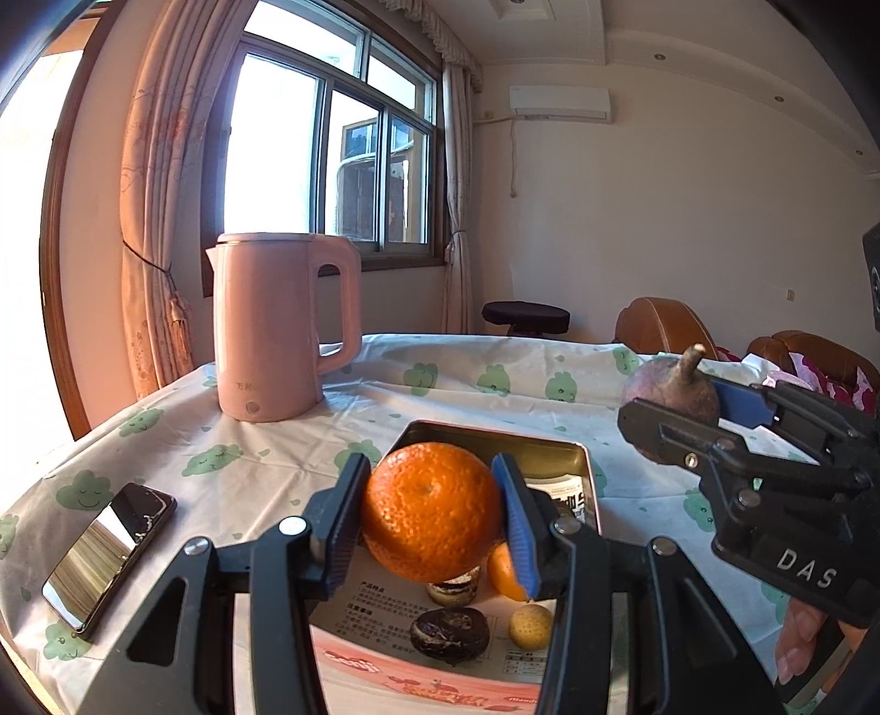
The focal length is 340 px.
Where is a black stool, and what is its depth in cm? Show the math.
Position in the image: (526, 318)
Edge pixels: (482, 316), (570, 321)
Span in pixels = √((570 - 482)² + (321 - 316)²) = 88 px
True span ≈ 57.9 cm
Distance from the camera = focal length × true span / span in pixels = 340 × 57.9 / 88 = 223.7 cm
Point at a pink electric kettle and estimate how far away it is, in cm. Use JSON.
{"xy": [281, 325], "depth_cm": 34.5}
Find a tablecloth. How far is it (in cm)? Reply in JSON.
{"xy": [308, 435], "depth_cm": 33.7}
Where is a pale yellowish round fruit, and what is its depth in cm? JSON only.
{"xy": [531, 626], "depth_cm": 12.8}
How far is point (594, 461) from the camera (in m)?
0.296
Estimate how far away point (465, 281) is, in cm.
239.3
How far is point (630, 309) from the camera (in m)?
1.687
